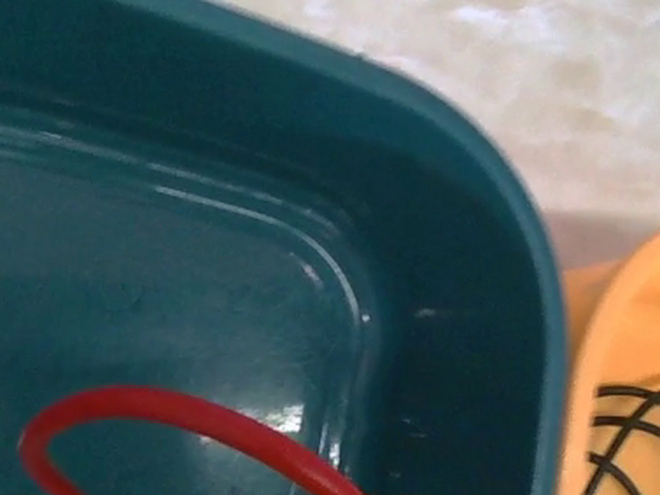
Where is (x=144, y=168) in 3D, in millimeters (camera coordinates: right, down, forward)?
(-43, -18, 164)

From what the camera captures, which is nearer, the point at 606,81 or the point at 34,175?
the point at 34,175

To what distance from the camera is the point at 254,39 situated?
11.6cm

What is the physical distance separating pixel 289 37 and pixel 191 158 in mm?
53

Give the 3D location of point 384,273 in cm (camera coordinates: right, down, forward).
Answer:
(1.4, 0.7, 17.5)

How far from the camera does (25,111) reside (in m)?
0.149

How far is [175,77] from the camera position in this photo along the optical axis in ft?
0.425

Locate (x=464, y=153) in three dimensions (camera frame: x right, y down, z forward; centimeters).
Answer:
(2.6, -1.8, 12.9)

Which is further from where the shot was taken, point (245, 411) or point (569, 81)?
point (569, 81)

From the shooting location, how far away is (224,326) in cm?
17.1

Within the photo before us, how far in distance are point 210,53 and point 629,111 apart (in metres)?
0.167

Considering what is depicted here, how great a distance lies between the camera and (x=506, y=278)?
14.0 centimetres

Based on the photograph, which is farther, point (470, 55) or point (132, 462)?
point (470, 55)

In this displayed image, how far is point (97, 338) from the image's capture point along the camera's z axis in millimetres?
161

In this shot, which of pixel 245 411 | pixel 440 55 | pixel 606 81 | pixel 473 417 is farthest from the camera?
pixel 606 81

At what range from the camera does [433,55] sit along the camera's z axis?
20.6 centimetres

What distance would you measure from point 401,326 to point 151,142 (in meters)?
0.074

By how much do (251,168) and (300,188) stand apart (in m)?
0.013

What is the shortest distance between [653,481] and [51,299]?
0.618 feet

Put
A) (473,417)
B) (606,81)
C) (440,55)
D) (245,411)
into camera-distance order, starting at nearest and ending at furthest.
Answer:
(473,417) < (245,411) < (440,55) < (606,81)

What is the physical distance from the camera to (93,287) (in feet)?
0.530

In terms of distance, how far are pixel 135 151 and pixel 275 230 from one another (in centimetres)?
3.8

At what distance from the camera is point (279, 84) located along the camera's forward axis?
0.126 m
